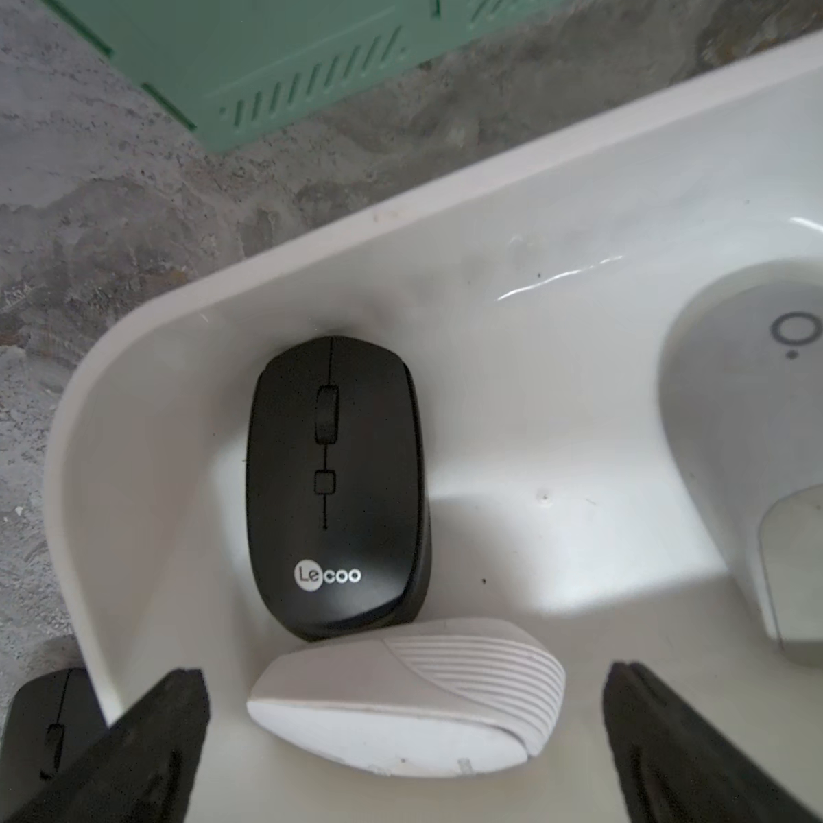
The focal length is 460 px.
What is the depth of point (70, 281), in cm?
17.1
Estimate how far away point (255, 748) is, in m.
0.146
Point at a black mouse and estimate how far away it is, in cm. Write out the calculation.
Location: (337, 475)
Opposite edges: (246, 495), (425, 478)
Span in the image = sqrt((425 - 246)**2 + (495 - 478)**2) = 180 px
Physical span ~ 5.4 cm
Depth = focal length * physical span / span in the image = 460 * 5.4 / 180 = 13.8 cm
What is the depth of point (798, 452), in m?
0.114
